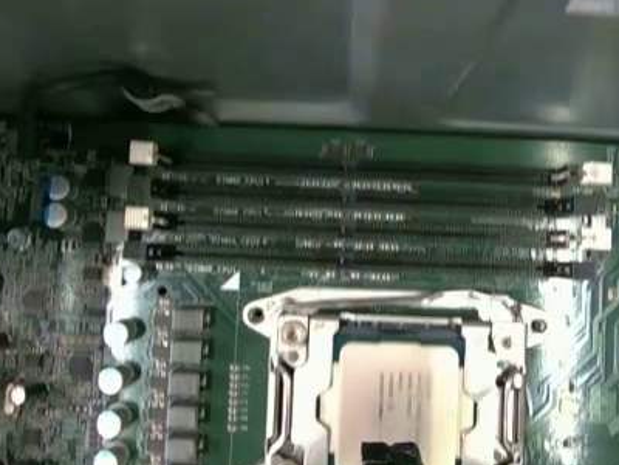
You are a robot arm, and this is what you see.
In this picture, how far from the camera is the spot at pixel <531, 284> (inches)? Around 8.0 inches
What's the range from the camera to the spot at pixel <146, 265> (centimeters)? Around 20.6 centimeters
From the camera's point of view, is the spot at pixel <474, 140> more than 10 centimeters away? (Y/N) Y
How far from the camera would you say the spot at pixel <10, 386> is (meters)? Around 0.207 meters
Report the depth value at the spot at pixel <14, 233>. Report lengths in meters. Around 0.211 meters
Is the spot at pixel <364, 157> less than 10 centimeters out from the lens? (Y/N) N
